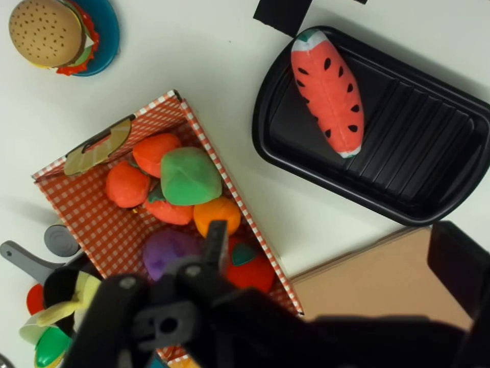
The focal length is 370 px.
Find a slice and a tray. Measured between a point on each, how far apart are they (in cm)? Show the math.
Slice: pixel (329, 96), depth ≈ 36.5 cm
Tray: pixel (416, 138), depth ≈ 42.0 cm
Offset in the image plane ≈ 11.3 cm
Depth offset = 42.0 - 36.5 = 5.5 cm
Distance = sqrt(offset in the image plane^2 + depth offset^2) = sqrt(11.3^2 + 5.5^2) = 12.6 cm
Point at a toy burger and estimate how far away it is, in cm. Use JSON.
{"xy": [48, 33], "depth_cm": 36.1}
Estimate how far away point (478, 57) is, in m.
0.39
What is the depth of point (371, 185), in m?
0.44
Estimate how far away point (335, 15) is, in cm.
38.9
